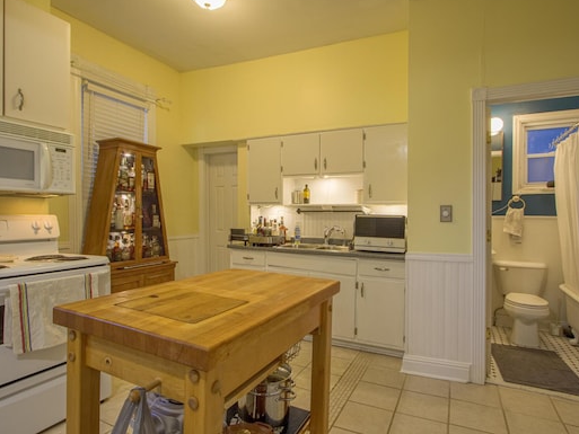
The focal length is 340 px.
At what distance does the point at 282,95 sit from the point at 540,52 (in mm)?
2441

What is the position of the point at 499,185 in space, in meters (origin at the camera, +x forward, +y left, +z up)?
(3.97, -2.42, 0.36)

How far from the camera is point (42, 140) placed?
2.32 meters

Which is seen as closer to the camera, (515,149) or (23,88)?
(23,88)

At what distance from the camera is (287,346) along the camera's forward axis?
1.26 m

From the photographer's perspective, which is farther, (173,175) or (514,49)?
(173,175)

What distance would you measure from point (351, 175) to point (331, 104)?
0.82 metres

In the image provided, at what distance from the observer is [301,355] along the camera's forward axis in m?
3.07

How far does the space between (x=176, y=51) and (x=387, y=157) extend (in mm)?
2706

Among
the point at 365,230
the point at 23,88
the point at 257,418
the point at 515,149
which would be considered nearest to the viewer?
the point at 257,418

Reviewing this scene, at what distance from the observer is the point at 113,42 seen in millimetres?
3663

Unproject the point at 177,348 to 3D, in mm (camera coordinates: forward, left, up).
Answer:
(847, 280, -331)

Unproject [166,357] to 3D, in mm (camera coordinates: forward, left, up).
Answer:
(868, 317, -363)

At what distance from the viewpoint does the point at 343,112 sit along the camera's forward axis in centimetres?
371

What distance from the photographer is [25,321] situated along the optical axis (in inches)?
70.9

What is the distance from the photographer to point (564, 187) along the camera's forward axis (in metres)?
3.33

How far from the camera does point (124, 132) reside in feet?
12.6

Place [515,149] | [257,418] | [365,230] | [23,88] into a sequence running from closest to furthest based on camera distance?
[257,418], [23,88], [365,230], [515,149]

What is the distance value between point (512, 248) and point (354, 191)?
1.92 meters

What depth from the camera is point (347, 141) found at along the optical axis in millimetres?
3616

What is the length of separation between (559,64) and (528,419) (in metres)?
2.40

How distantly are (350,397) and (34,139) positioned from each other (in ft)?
9.14

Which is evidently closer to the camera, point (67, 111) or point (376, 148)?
point (67, 111)
